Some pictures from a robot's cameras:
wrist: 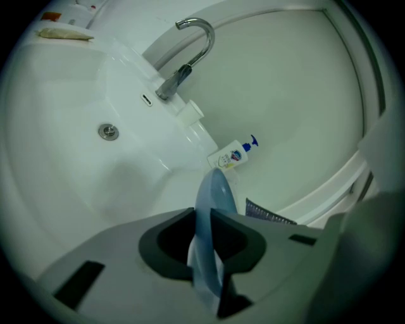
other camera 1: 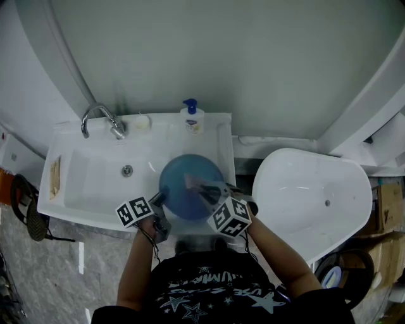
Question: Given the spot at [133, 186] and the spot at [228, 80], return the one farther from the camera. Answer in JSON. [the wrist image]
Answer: {"value": "spot at [228, 80]"}

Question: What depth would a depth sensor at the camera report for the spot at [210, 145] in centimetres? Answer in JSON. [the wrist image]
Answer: {"value_cm": 39.9}

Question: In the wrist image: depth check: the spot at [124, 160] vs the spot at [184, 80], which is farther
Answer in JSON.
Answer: {"value": "spot at [184, 80]"}

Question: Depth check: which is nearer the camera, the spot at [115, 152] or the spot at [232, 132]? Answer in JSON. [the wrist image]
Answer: {"value": "spot at [115, 152]"}

